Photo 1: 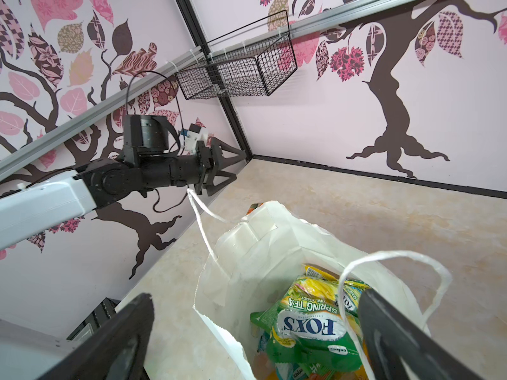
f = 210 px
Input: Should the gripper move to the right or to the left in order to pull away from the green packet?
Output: left
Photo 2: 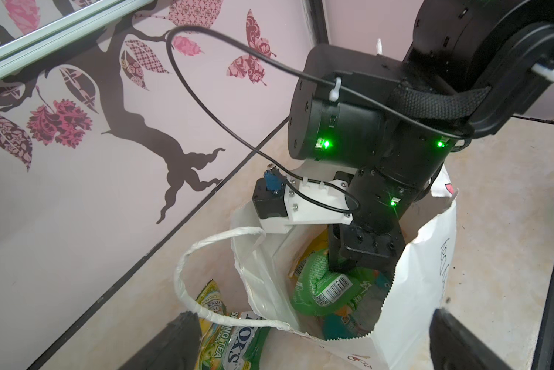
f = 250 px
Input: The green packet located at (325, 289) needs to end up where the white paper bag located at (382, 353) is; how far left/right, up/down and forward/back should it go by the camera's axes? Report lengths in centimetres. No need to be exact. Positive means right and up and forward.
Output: 4, -2, -8
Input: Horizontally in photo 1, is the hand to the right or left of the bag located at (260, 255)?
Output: left
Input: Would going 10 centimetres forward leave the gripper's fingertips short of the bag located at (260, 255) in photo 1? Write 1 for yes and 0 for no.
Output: 1
